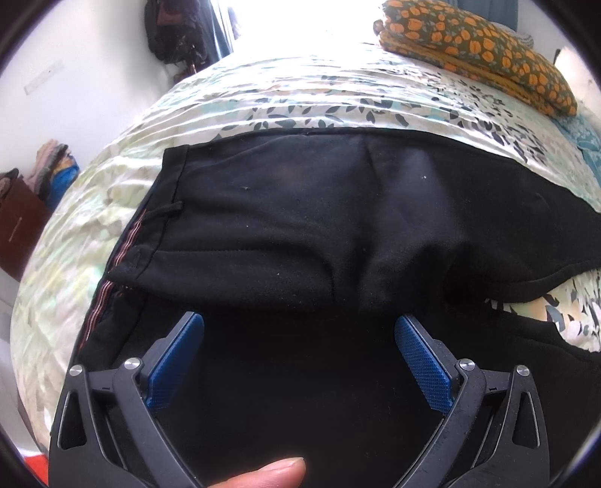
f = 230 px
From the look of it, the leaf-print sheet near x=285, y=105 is two hundred ninety-five millimetres from the camera.
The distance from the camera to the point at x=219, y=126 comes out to two hundred eighty-two millimetres.
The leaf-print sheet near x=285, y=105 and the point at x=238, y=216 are two hundred thirty-six millimetres apart.
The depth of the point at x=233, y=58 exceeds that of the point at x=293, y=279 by five hundred thirteen millimetres.
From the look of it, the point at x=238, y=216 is one hundred fifty-six millimetres from the camera.
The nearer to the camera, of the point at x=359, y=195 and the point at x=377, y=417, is the point at x=377, y=417.
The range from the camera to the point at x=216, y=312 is one hundred seventeen millimetres.
